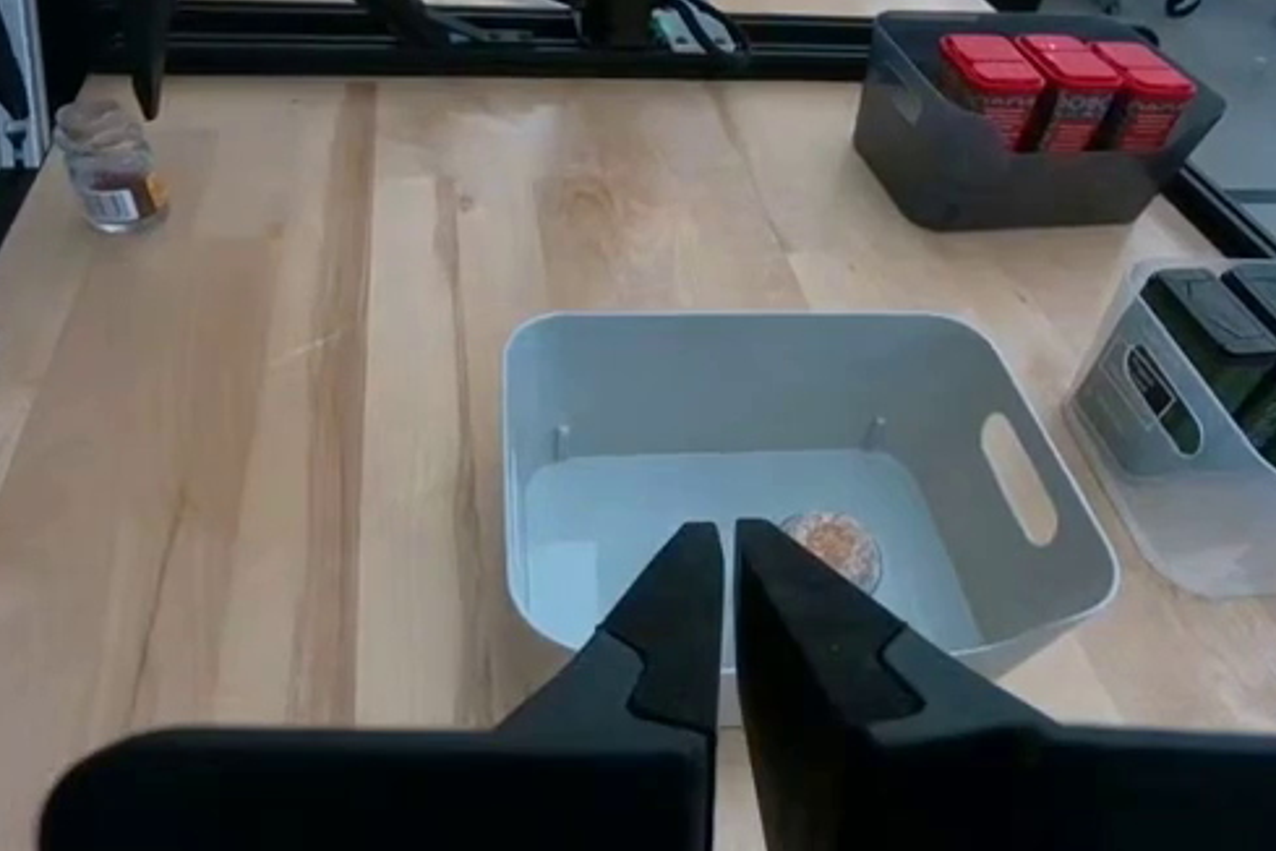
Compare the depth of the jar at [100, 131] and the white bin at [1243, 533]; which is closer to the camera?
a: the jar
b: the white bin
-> b
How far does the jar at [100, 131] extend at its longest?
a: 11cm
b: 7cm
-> b
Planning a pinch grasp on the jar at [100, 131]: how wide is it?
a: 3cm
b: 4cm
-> b
